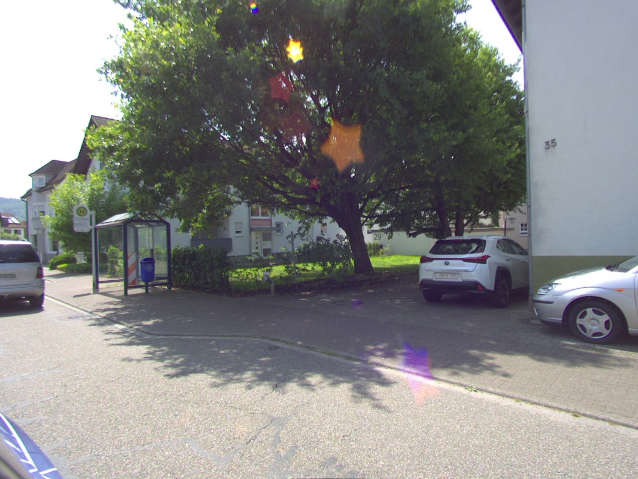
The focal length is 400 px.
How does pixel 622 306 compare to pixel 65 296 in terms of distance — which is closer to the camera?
pixel 622 306

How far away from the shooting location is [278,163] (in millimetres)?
12966

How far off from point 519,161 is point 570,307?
1499cm

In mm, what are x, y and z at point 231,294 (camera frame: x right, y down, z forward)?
(-2462, 1522, 11399)

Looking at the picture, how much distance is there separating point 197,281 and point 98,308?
123 inches

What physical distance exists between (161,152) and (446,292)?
789 centimetres

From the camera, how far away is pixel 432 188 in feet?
61.1

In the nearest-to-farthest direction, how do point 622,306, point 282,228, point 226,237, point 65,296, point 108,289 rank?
1. point 622,306
2. point 65,296
3. point 108,289
4. point 226,237
5. point 282,228

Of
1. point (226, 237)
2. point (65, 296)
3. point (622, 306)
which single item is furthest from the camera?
point (226, 237)

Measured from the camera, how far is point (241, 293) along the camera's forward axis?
37.4 ft

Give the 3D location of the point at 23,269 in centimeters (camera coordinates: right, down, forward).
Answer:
(-711, 69, 982)

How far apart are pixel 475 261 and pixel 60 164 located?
4376 centimetres

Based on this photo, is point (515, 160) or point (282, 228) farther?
point (282, 228)

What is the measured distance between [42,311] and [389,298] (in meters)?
8.85

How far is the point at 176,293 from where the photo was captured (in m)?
12.5

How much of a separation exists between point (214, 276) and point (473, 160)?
34.3 ft

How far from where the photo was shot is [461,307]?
8.21 m

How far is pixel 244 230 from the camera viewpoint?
97.8 feet

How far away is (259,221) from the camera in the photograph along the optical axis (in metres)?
30.9

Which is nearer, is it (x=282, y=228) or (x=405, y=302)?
(x=405, y=302)

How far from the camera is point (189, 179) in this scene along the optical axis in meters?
10.4

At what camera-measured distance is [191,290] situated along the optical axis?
42.6 feet

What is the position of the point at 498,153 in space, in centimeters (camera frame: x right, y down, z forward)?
(664, -307, 1450)
